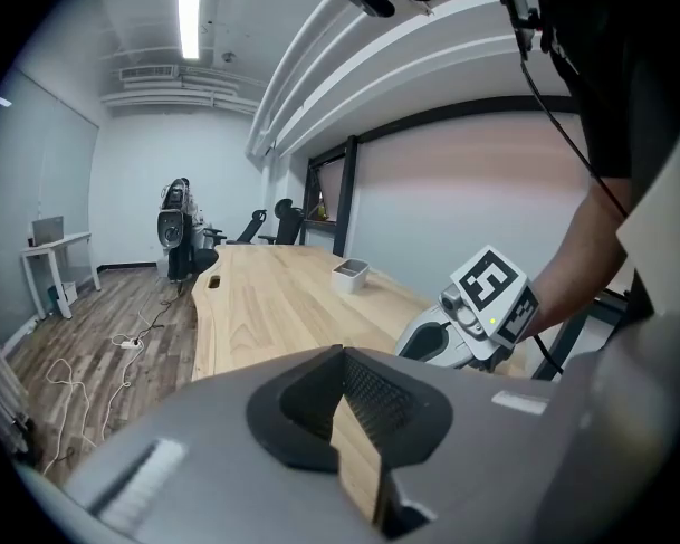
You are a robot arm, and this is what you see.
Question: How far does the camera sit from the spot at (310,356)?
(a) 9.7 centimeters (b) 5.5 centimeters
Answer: (a)

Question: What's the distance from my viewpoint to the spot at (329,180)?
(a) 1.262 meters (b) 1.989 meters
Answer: (b)

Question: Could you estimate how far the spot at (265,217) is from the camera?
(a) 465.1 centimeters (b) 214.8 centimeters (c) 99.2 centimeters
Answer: (b)

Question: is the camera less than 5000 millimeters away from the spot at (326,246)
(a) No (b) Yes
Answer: (b)

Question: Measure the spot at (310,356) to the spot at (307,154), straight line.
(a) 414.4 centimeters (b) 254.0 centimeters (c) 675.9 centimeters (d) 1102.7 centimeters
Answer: (b)

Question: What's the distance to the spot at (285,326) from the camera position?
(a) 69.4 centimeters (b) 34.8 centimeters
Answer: (b)

